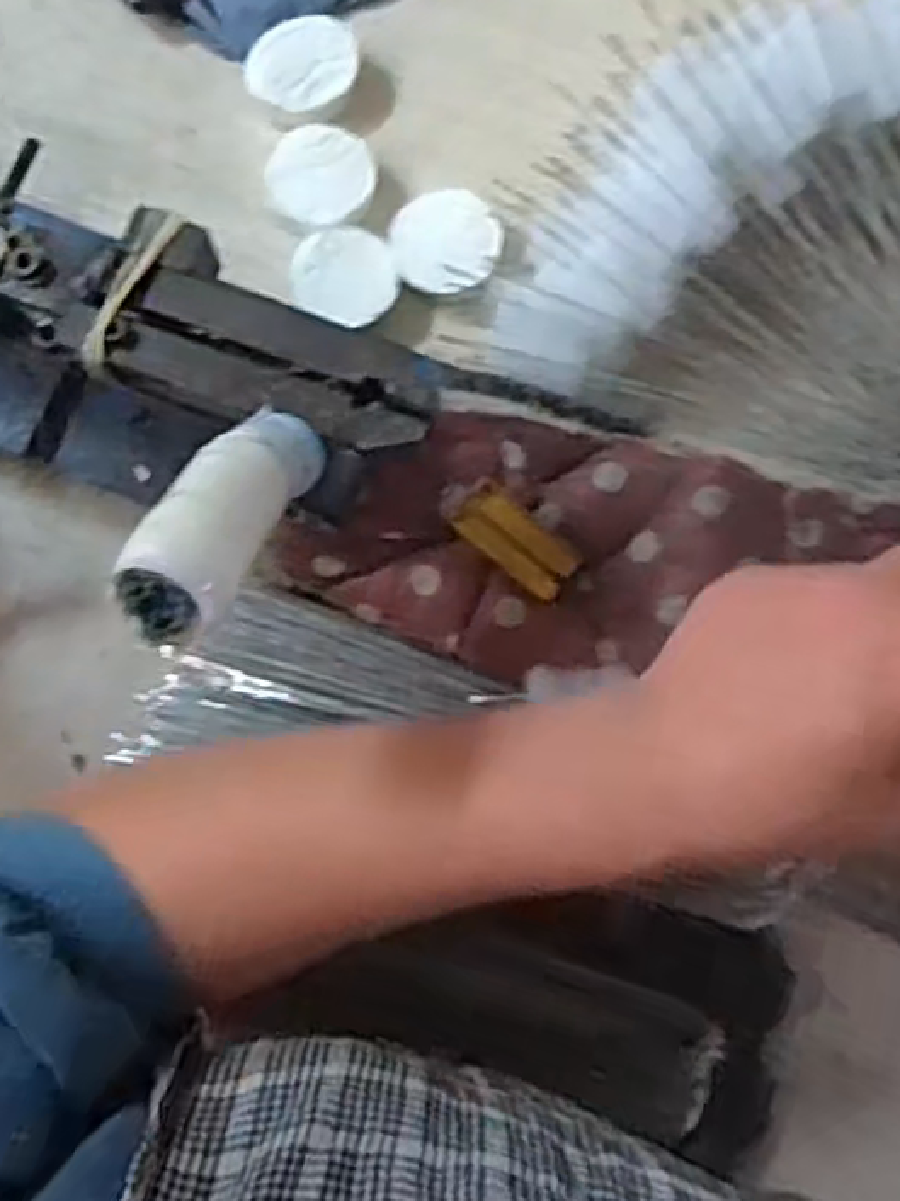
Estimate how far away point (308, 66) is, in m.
0.507
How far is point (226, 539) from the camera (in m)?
0.260
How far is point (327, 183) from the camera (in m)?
0.495
